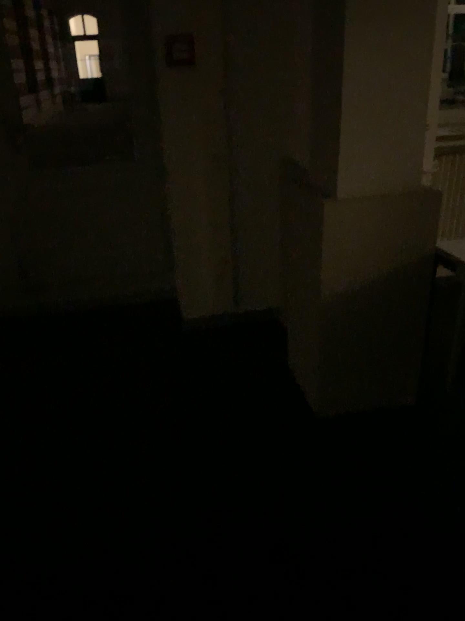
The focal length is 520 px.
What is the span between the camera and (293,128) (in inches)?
108

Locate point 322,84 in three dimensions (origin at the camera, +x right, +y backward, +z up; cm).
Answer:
(35, -200, 84)

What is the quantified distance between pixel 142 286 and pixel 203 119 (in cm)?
129

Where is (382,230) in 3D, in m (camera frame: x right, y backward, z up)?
(0.58, -2.01, 0.28)

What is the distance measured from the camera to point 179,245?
298cm

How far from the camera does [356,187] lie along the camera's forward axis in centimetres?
196

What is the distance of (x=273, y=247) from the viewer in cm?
303

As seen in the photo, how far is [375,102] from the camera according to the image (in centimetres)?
185

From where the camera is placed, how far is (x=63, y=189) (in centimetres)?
316

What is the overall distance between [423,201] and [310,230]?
45cm

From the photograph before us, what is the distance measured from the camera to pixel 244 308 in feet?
10.5

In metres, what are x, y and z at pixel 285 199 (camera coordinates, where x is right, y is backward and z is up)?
(0.30, -2.88, 0.58)

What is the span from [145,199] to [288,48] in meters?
1.22

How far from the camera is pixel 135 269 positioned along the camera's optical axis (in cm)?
344

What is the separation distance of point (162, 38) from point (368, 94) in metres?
1.17

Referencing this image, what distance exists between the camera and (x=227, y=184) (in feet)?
9.31
